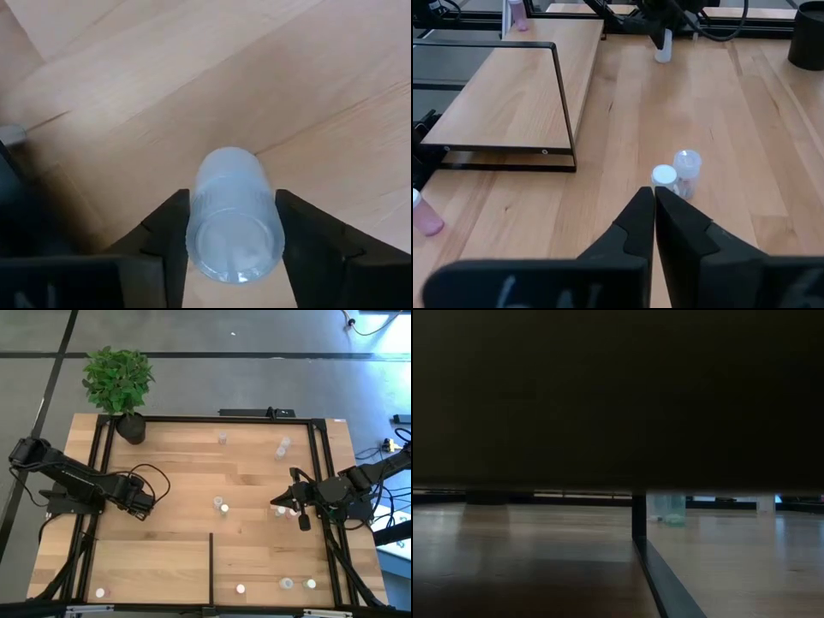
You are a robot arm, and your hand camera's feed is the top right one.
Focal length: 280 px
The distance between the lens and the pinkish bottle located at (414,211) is 29.4 centimeters.
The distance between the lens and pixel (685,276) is 7.3 centimeters.
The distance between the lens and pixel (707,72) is 55.3 centimeters.
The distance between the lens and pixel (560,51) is 53.2 centimeters.
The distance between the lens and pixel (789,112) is 46.0 centimeters.
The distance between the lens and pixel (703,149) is 40.8 centimeters.
